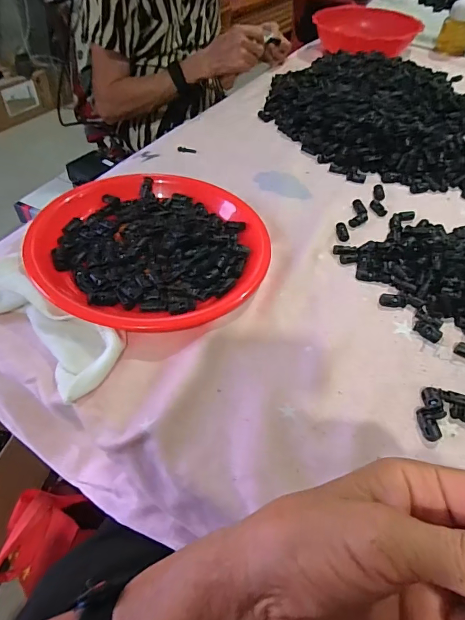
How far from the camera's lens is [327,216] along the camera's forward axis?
53.1cm

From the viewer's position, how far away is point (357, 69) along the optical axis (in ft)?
2.338

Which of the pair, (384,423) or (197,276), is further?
(197,276)

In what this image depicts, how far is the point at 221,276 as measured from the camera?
43.8 centimetres

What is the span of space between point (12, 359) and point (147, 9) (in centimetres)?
73.4

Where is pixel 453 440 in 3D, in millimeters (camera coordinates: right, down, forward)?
(186, 111, 345)

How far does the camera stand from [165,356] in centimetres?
37.9

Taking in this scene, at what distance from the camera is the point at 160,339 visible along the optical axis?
39.0 cm

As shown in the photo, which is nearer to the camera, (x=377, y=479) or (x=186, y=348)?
(x=377, y=479)

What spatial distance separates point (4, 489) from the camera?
626 millimetres

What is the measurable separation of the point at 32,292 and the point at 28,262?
1.87 inches

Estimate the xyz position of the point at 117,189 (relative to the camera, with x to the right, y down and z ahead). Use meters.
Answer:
(-0.143, -0.150, 0.508)

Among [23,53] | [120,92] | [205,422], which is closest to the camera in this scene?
[205,422]

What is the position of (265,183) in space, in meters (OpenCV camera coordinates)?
(0.046, -0.178, 0.576)

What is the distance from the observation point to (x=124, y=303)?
0.400 metres

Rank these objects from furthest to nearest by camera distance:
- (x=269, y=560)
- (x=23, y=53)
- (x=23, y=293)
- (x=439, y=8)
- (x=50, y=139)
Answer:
(x=50, y=139)
(x=23, y=53)
(x=439, y=8)
(x=23, y=293)
(x=269, y=560)

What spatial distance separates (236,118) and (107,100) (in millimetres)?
328

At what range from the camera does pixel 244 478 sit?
31.2cm

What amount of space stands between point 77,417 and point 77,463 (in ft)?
0.213

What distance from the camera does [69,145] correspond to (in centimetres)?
172.6

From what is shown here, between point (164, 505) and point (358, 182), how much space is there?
1.604ft

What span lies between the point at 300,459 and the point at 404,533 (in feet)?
0.583

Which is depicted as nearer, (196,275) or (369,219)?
(196,275)
